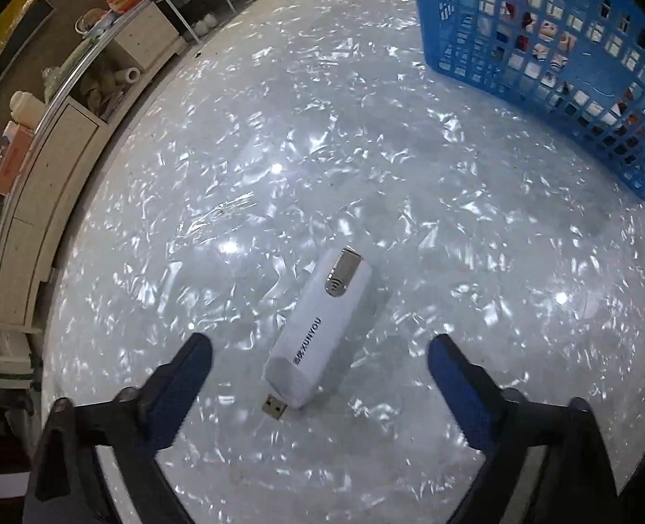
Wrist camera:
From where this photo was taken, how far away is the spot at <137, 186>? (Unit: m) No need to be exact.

Roughly 0.21 m from the viewpoint.

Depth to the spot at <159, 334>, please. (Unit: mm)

Close to 171 mm.

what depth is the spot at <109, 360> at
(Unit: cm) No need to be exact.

Around 18 cm.

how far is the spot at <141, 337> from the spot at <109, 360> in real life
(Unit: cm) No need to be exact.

Somewhere around 6 cm.

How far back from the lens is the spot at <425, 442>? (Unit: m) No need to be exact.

It's about 0.12 m away.

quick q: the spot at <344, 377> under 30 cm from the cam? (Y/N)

Y

